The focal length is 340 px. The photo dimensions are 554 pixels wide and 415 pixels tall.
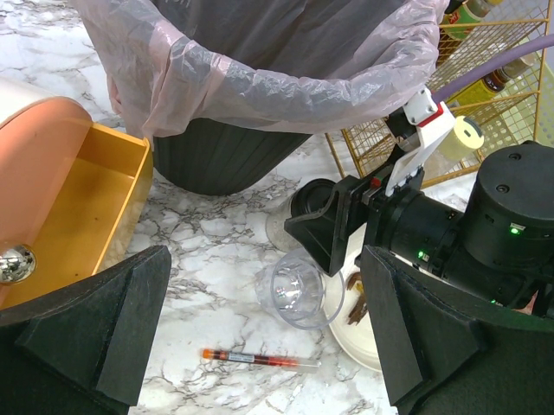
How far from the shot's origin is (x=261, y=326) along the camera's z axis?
41.3 centimetres

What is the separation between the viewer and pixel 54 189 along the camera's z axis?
0.686 feet

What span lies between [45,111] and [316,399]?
1.328 feet

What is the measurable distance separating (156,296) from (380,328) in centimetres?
8.7

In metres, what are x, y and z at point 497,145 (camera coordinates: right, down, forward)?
(0.370, -0.113, 0.572)

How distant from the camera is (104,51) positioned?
9.06 inches

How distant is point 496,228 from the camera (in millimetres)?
194

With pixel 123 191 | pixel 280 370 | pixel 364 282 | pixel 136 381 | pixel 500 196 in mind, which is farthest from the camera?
pixel 280 370

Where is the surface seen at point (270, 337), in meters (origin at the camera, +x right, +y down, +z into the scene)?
(-0.011, 0.154, 0.413)

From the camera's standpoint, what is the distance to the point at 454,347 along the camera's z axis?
7.2 centimetres

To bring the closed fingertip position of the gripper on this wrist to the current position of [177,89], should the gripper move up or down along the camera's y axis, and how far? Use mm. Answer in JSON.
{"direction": "up", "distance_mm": 85}

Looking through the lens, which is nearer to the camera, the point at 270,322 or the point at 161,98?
the point at 161,98

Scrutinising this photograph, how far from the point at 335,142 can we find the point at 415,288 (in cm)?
45.0

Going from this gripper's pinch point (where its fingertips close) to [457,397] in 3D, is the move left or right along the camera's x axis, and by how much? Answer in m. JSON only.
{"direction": "right", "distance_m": 0.045}

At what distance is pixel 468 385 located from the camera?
0.221ft

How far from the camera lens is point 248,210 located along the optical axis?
446 mm

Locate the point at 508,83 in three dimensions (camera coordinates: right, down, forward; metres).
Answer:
(0.342, -0.192, 0.502)

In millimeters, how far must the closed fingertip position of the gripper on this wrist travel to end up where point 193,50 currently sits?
105

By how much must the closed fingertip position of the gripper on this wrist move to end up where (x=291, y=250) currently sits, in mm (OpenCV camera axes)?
(22, 33, 305)

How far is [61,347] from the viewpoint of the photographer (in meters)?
0.076

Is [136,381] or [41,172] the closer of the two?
[136,381]

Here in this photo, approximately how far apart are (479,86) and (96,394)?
0.551m

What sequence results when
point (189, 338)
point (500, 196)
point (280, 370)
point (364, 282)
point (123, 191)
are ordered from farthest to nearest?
point (280, 370)
point (189, 338)
point (123, 191)
point (500, 196)
point (364, 282)

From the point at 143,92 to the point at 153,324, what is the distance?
0.543ft

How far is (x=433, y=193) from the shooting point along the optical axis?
0.565 m

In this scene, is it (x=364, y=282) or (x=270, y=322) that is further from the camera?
(x=270, y=322)

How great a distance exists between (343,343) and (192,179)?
270 millimetres
